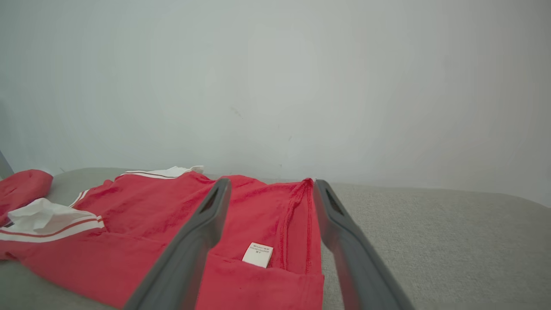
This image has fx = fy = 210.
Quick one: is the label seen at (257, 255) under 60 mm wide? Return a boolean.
True
